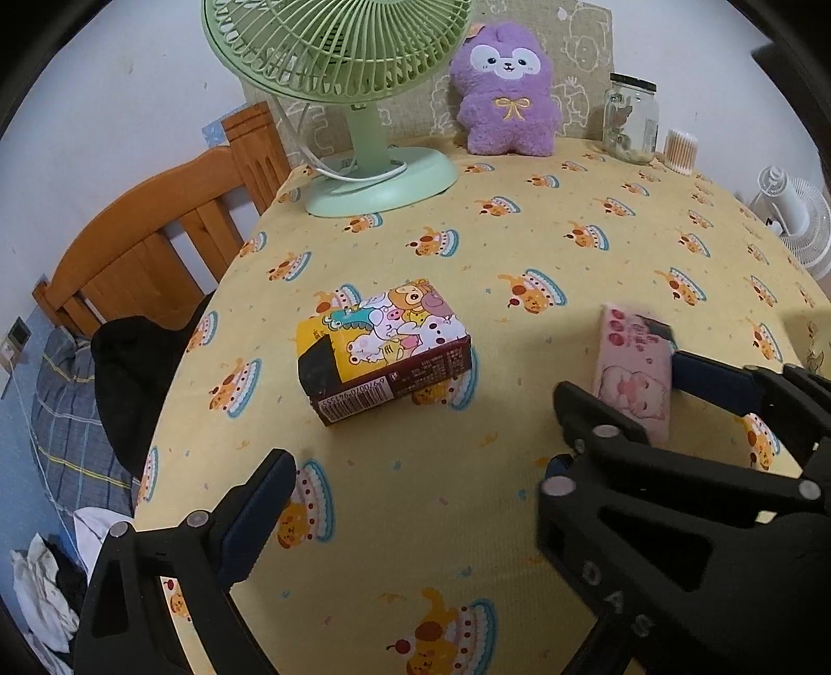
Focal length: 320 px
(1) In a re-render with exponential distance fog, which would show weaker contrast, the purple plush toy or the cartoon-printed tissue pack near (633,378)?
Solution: the purple plush toy
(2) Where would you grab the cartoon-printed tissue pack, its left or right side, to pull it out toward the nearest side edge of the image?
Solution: right
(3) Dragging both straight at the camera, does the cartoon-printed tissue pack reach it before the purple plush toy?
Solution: yes
